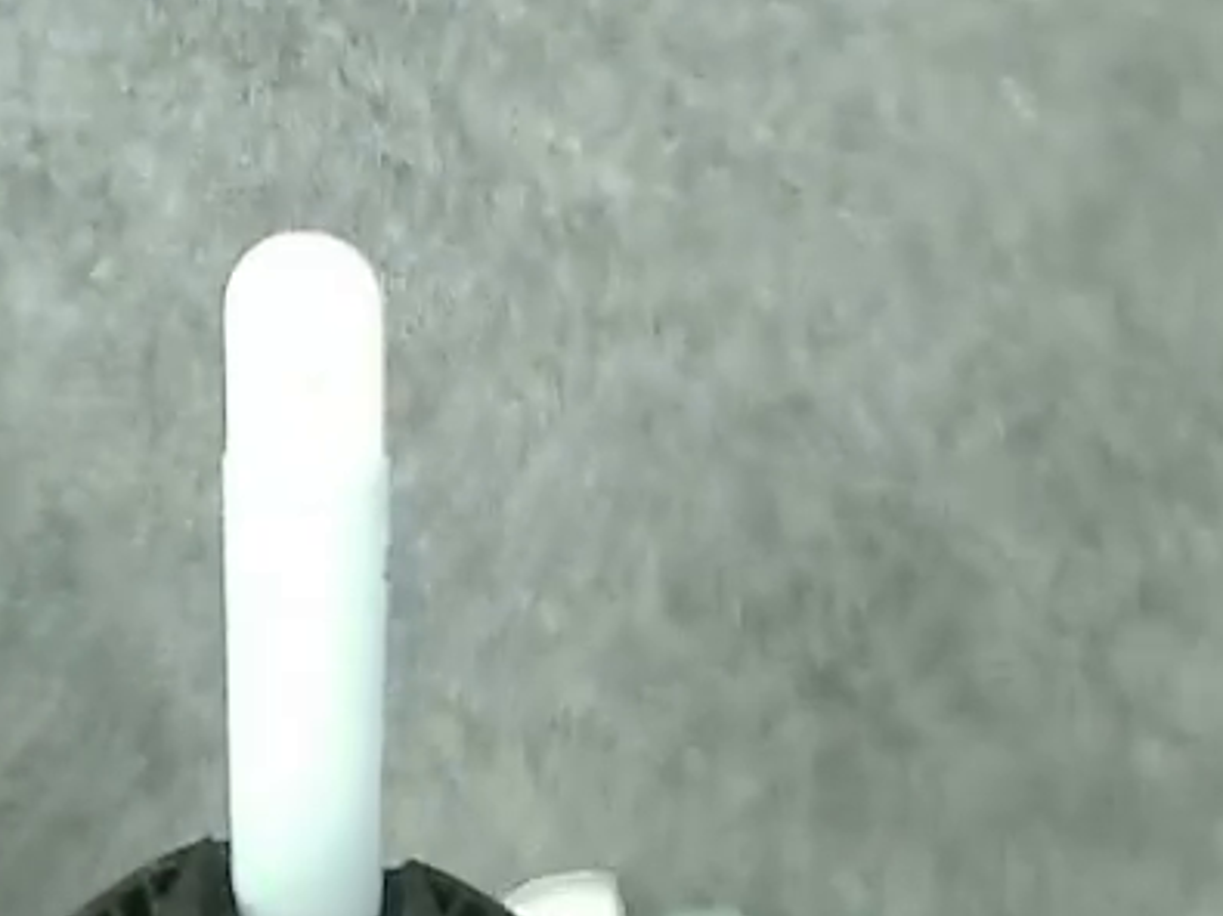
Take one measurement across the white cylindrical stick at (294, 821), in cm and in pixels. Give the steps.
True span ≈ 1.3 cm
Endpoints: (230, 821), (379, 821)
Span in pixels = 379 - 230 = 149 px
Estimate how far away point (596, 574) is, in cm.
23.7
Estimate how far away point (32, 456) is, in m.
0.226
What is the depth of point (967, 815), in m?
0.249
